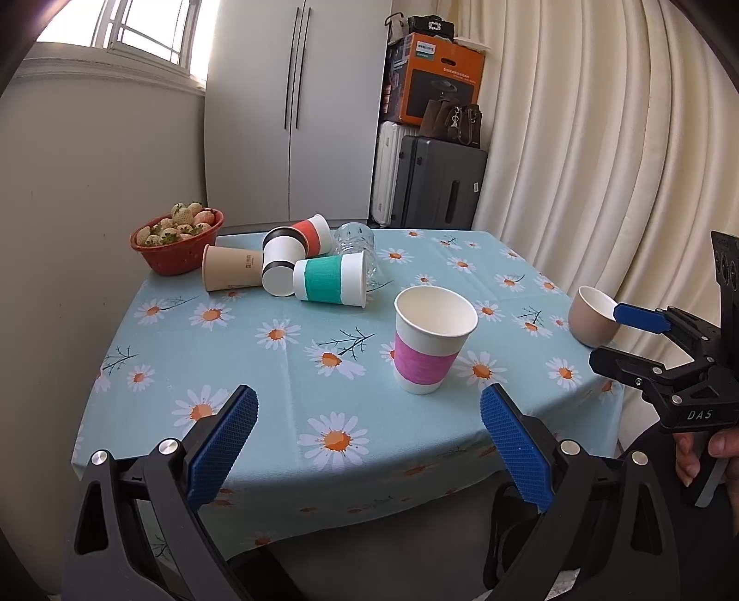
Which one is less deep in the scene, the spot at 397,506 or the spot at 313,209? The spot at 397,506.
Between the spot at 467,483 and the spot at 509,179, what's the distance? 125.5 cm.
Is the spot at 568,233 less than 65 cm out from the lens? No.
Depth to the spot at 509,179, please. 112.3 cm.
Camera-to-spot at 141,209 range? 70.2 cm.
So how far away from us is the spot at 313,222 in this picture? 46.2 cm.
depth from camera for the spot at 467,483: 38.1 cm.
